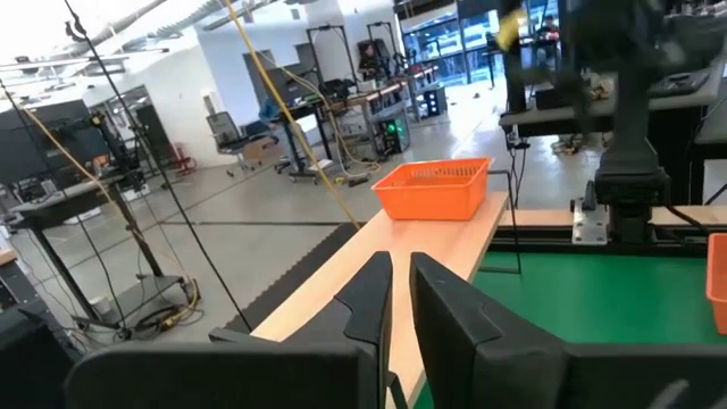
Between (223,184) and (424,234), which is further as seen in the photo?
(223,184)

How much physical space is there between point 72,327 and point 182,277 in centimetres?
70.6

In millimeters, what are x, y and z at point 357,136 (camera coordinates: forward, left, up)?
(4844, 122, 932)

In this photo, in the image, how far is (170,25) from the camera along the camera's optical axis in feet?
16.683

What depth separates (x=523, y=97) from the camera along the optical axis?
1.008 meters

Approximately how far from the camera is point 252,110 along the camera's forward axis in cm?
582.3

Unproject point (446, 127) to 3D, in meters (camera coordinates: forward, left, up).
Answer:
(4.935, -1.080, 1.074)

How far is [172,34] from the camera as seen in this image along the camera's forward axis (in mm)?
5228

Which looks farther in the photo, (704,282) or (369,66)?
(369,66)

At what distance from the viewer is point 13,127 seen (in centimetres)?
200.2

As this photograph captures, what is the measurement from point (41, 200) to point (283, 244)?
1593 millimetres

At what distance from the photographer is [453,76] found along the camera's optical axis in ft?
15.991

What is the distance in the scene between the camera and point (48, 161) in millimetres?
2115

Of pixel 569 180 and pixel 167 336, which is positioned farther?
pixel 569 180

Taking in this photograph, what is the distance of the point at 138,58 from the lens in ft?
17.690

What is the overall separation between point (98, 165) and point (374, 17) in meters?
3.986

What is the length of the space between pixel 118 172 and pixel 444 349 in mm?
2927
